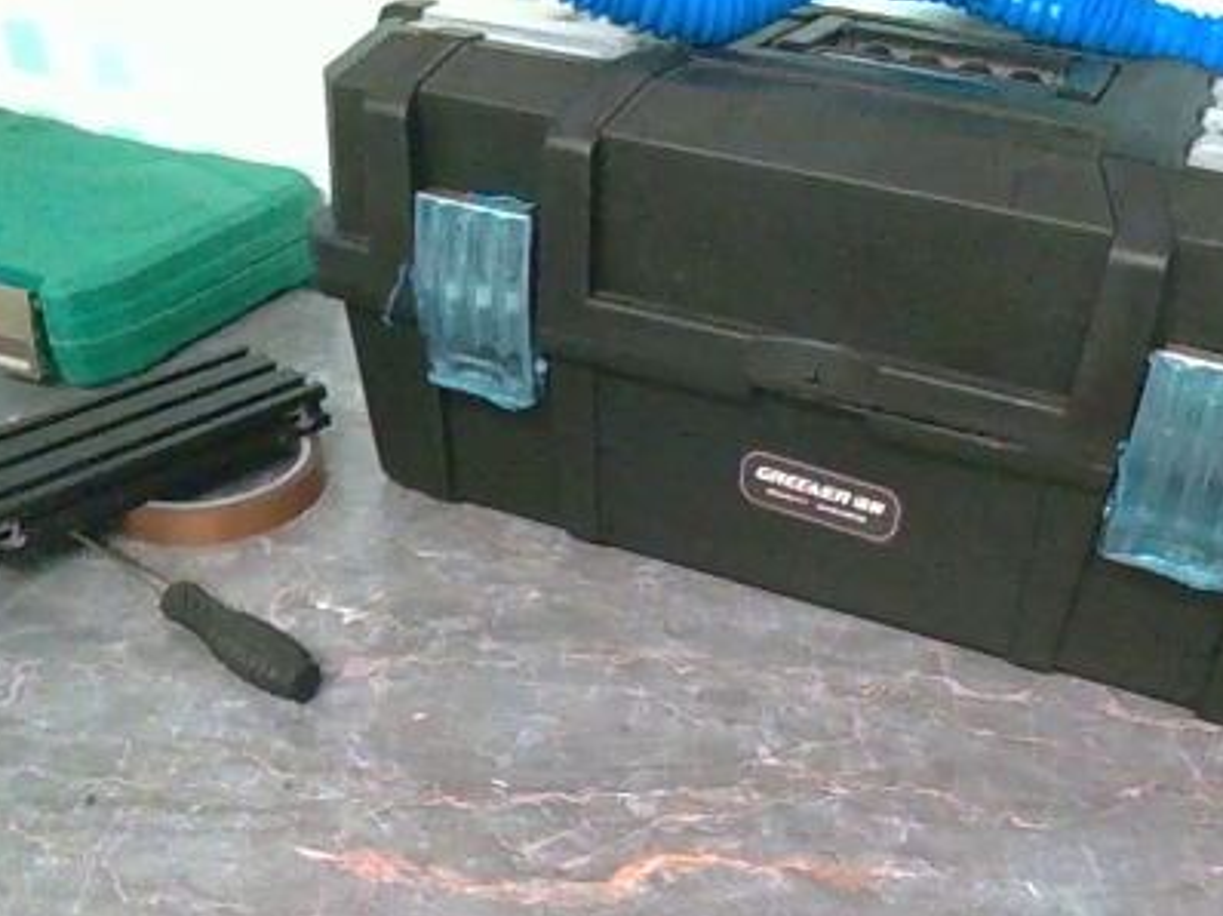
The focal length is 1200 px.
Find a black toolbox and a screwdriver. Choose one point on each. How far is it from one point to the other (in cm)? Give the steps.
Black toolbox: pixel (874, 318), depth ≈ 37.5 cm
Screwdriver: pixel (253, 650), depth ≈ 39.9 cm
Difference in the image plane ≈ 23.1 cm
Depth difference = 39.9 - 37.5 = 2.4 cm
Total distance = sqrt(difference in the image plane^2 + depth difference^2) = sqrt(23.1^2 + 2.4^2) = 23.2 cm
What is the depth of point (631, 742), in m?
0.395
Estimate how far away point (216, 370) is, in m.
0.507
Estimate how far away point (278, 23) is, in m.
0.621
